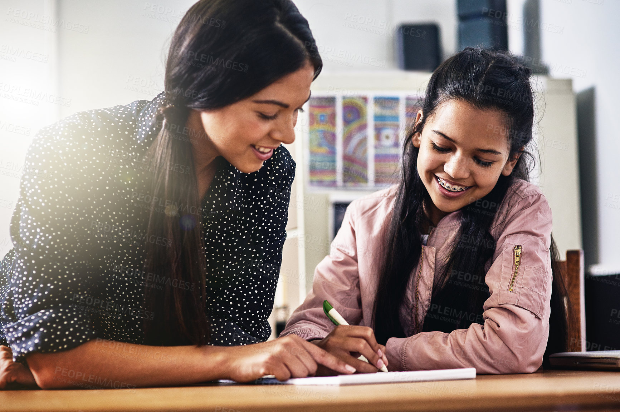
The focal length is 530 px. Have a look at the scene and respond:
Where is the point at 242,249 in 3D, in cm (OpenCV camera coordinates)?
(-14, 9, 108)

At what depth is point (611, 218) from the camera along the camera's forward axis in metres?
2.29

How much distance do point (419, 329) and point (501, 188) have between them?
1.17ft

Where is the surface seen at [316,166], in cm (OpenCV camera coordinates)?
(3, -19, 257)

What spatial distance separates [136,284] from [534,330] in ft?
2.35

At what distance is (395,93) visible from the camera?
2588mm

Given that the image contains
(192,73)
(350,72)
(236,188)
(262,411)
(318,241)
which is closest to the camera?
(262,411)

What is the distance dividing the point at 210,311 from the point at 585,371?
0.68m

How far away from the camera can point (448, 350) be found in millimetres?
929

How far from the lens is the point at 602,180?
2365mm

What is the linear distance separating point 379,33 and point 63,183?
8.67 feet

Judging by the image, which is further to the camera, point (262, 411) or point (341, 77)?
point (341, 77)

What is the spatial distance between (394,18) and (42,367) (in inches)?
115

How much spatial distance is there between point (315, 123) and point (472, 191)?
1.55 metres

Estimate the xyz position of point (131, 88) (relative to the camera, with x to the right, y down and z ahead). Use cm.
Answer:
(-104, -68, 309)

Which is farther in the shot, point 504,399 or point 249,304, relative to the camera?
point 249,304

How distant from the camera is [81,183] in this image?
0.88 m

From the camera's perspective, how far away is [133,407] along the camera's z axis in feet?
1.80

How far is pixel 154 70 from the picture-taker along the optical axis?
10.2 ft

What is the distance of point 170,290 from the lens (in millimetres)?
897

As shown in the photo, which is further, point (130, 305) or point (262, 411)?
point (130, 305)

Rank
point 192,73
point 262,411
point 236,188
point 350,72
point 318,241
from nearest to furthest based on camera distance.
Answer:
point 262,411, point 192,73, point 236,188, point 318,241, point 350,72

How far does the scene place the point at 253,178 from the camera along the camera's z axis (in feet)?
3.60
